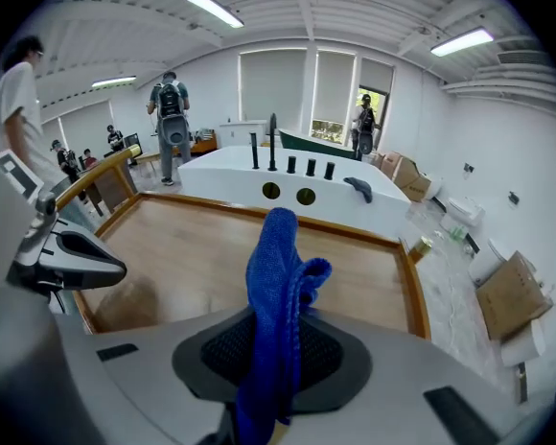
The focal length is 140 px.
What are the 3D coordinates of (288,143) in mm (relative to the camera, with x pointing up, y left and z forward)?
(1219, -156, 2118)

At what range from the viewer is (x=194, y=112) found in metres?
3.096

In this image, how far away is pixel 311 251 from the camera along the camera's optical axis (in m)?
0.204

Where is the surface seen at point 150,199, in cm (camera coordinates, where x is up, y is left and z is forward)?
(6.7, 33.9, 31.3)

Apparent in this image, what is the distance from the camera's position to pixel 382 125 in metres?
2.578

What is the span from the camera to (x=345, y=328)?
0.201ft

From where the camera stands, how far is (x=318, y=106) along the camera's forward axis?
278.1cm

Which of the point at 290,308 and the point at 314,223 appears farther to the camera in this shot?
the point at 314,223

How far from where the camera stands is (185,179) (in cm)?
91.3

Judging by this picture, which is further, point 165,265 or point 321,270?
point 165,265

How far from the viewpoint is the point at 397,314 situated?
0.129 meters

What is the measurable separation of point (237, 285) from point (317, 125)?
3858mm

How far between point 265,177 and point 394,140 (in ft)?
11.593

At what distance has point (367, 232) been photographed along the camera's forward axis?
0.222m

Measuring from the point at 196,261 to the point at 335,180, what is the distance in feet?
2.400

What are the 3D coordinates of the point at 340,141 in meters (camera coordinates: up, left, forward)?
(1.961, -1.495, 3.151)

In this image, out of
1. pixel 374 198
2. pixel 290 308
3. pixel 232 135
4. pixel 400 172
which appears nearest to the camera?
pixel 290 308

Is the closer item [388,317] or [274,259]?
[274,259]

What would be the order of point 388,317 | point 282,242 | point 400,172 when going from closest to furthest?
point 282,242
point 388,317
point 400,172

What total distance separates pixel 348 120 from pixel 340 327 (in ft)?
12.745

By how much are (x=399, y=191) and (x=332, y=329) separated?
1.020 meters

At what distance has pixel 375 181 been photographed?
0.807 m

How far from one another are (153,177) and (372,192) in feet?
11.357
